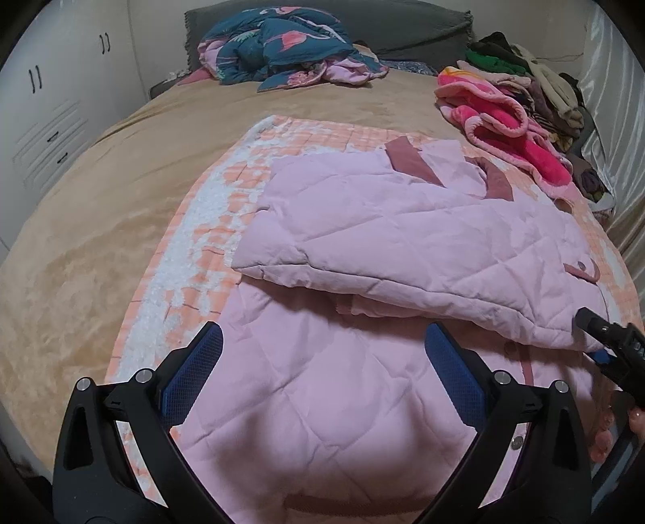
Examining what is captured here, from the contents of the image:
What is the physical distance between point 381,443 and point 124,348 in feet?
0.858

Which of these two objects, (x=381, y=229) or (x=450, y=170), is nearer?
(x=381, y=229)

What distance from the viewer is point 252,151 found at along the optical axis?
1.412ft

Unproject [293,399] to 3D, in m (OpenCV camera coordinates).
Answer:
(-0.021, 0.104, 0.159)

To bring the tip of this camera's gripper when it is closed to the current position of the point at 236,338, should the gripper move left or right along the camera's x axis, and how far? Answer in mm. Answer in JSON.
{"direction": "left", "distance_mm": 68}

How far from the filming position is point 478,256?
172 mm

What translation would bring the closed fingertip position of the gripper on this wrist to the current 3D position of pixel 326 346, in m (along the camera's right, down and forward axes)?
(0.004, 0.036, 0.057)

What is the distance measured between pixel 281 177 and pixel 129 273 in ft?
0.792

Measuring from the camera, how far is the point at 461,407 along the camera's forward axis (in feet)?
0.220

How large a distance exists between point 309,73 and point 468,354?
1.028m

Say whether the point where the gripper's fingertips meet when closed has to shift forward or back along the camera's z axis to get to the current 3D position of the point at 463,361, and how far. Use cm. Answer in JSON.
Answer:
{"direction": "back", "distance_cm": 5.4}

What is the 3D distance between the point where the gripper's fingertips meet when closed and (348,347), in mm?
70

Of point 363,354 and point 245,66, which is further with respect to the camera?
point 245,66

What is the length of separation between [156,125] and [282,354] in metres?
0.902

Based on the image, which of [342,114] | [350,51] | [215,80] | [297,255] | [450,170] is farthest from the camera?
[215,80]

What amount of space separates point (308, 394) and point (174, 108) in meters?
1.105

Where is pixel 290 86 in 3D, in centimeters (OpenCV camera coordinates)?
(-11.6, -62.8, 75.6)

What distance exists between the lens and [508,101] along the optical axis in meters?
0.428

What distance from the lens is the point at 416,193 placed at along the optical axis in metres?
0.231

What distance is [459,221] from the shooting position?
201 millimetres

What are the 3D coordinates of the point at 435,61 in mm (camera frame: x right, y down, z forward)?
(800, -1384, 1209)

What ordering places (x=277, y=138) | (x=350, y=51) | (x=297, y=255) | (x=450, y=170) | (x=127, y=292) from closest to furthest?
1. (x=297, y=255)
2. (x=127, y=292)
3. (x=450, y=170)
4. (x=277, y=138)
5. (x=350, y=51)

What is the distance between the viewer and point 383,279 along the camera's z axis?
0.158 m

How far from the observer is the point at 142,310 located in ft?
0.727

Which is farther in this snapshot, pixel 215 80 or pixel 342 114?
pixel 215 80

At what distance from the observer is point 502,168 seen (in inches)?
17.69

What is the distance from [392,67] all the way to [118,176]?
157.2 cm
